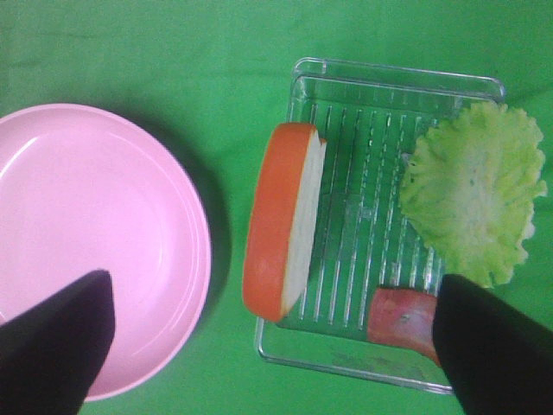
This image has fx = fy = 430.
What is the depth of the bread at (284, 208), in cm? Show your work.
Physical size ≈ 9.6 cm
Opposite edges: (269, 320), (296, 123)
Size in pixels = √((296 - 269)² + (320 - 123)²) = 199 px
Distance = focal length × physical size / size in pixels = 430 × 9.6 / 199 = 20.7 cm
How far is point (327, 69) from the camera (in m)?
0.32
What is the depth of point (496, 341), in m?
0.09
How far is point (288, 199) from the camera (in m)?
0.20
